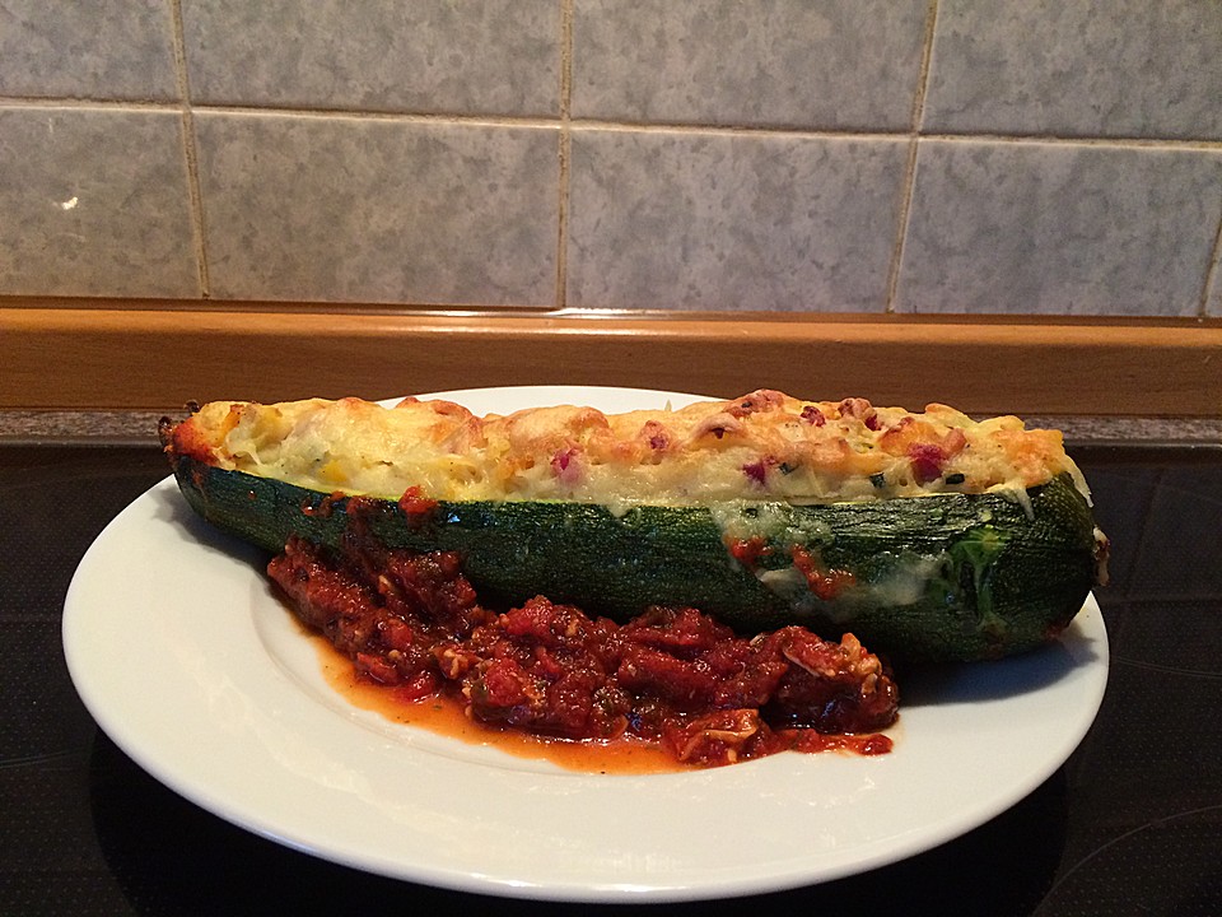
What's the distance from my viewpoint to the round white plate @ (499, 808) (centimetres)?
32.3
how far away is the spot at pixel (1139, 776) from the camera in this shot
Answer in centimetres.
37.5
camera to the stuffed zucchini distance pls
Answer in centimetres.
38.8
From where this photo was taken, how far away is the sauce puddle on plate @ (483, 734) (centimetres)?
37.2
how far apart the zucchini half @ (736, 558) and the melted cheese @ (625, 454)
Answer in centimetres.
4.1
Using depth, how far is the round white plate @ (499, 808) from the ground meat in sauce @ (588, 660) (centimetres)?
6.9
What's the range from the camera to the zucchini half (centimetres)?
38.2
